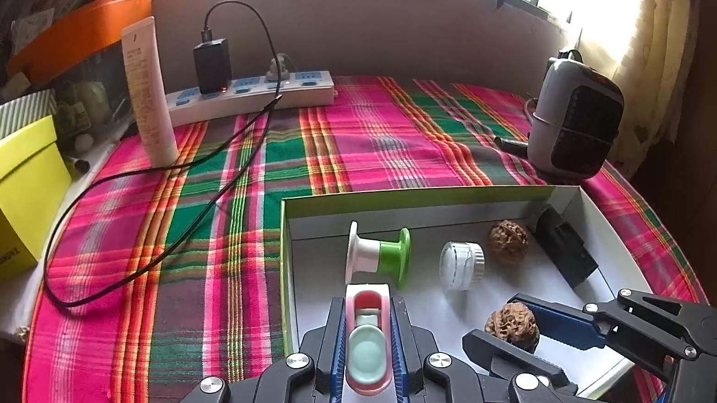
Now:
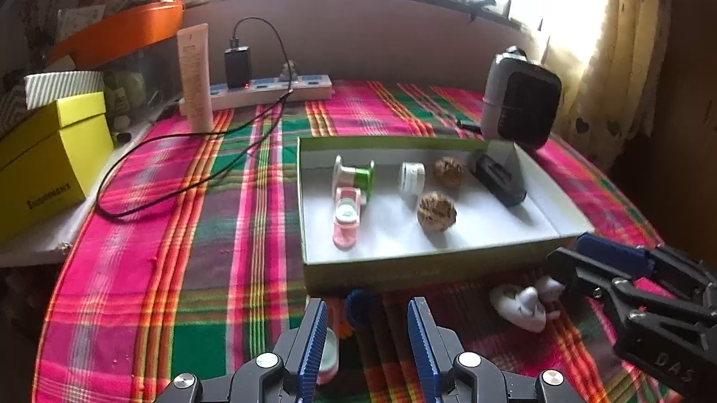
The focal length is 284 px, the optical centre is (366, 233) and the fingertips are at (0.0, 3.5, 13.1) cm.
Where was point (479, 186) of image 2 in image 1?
[541, 257]
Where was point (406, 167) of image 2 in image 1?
[455, 252]
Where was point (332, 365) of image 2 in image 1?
out of view
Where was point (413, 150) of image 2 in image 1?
[457, 206]
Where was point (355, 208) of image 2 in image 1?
[382, 342]
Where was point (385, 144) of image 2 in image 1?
[420, 200]
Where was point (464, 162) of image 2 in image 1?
[522, 220]
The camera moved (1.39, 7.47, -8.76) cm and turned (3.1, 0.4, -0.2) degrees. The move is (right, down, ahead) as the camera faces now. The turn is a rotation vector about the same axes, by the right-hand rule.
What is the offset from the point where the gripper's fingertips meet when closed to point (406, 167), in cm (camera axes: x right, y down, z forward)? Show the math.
Match in image 1: (455, 252)
Lens distortion: small
Corrected for the turn = (455, 252) rotated by (-3.1, -0.4, 0.2) degrees = (453, 268)
Parallax in y = 268 - 167 = 101 px
Pixels from centre = 268 - 233 = 35 px
Depth = (focal length × move down - pixels from centre × move ahead) / parallax = (284 × 7.47 - 35 × (-8.76)) / 101 = (2121.48 - (-306.6)) / 101 = 2428.08 / 101 = 24.0 cm
Right of the camera ≈ 3.4 cm
Down from the camera ≈ -5.8 cm
Offset = (right, down, depth) - fingertips = (3.4, -5.8, 24.0) - (0.0, 3.5, 13.1) = (3.4, -9.3, 10.9) cm
Would the fingertips close on that exact spot? no
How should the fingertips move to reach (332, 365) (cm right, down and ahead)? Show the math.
Match in image 1: out of view, so can't triangulate
Depth by eye ≈ 12.1 cm
Right of the camera ≈ -1.6 cm
Down from the camera ≈ 6.1 cm
Offset = (right, down, depth) - fingertips = (-1.6, 6.1, 12.1) - (0.0, 3.5, 13.1) = (-1.6, 2.6, -1.0) cm
Would the fingertips close on that exact spot? no
